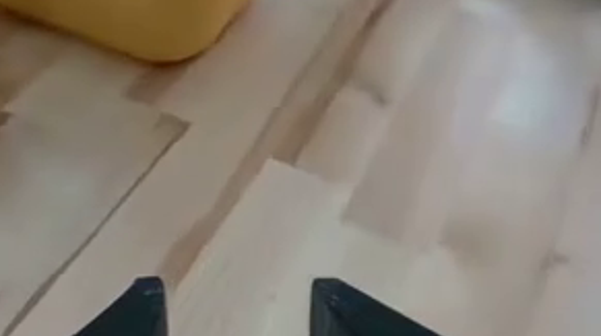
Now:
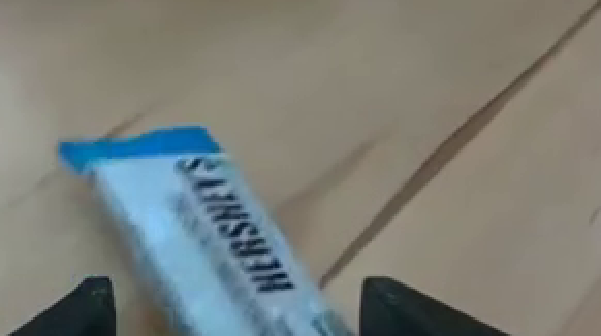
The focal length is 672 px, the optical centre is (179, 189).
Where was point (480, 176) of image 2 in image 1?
[53, 307]
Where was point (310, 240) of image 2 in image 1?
out of view
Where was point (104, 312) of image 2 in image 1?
on the gripper
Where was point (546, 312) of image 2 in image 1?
out of view
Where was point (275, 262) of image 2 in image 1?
out of view
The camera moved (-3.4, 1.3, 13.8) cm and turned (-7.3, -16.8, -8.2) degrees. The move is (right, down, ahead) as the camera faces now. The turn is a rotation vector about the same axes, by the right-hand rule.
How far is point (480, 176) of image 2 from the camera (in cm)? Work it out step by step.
Match in image 1: (53, 307)
Lens distortion: small
Without the rotation = (53, 307) rotated by (7.3, 16.8, 8.2) degrees = (243, 214)
Shift in x = 243 - 480 = -237 px
Pixels from centre = 243 - 179 = 64 px
Depth = (focal length * move right - pixels from centre * move ahead) / shift = (672 * (-3.4) - 64 * 13.8) / (-237) = (-2284.8 - 883.2) / (-237) = -3168 / (-237) = 13.4 cm
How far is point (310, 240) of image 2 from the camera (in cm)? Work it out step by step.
Match in image 1: out of view, so can't triangulate
Depth ≈ 12.6 cm
